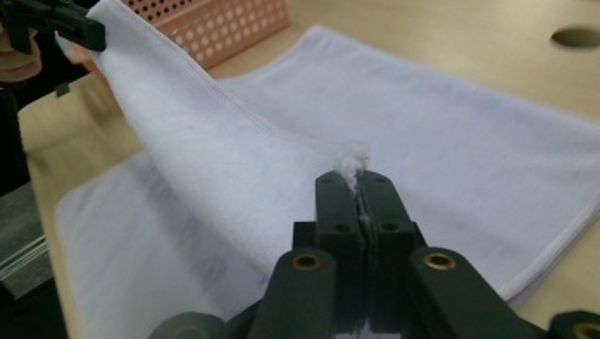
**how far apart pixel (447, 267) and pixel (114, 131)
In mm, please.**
478 millimetres

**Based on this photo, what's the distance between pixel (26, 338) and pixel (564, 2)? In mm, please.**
680 millimetres

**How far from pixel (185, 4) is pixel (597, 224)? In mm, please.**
653 millimetres

